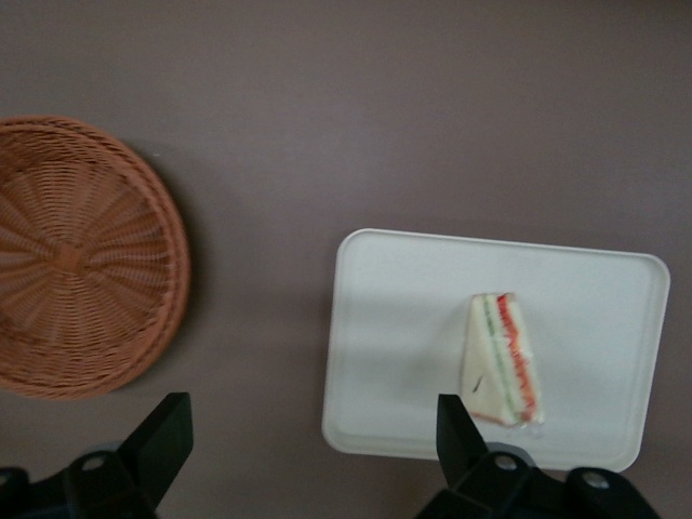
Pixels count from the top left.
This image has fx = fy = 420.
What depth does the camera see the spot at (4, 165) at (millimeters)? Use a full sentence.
From the lens, the spot at (4, 165) is about 444 millimeters away.
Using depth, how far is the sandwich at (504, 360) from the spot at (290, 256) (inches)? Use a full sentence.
Going straight from the sandwich at (504, 360) to the spot at (290, 256) covers 10.1 inches.
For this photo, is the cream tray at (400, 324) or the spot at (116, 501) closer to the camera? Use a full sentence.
Weighing the cream tray at (400, 324) against the spot at (116, 501) for camera distance, the nearer is the spot at (116, 501).
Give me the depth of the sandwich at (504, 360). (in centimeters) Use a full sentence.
The camera sees the sandwich at (504, 360) at a depth of 43.1 centimeters.
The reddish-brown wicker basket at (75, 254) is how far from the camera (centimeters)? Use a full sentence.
The reddish-brown wicker basket at (75, 254) is at a depth of 46.7 centimeters.
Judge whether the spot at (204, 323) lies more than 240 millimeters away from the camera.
yes
